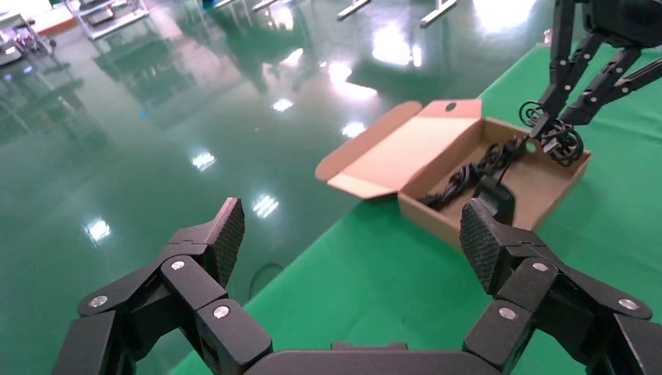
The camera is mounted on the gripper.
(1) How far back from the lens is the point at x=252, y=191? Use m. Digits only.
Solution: 1.838
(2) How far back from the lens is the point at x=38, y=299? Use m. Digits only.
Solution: 1.518
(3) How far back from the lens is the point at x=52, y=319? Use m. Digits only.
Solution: 1.432
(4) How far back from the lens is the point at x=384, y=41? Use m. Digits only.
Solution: 2.964
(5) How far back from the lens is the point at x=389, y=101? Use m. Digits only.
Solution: 2.305
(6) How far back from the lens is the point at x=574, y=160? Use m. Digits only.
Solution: 0.473
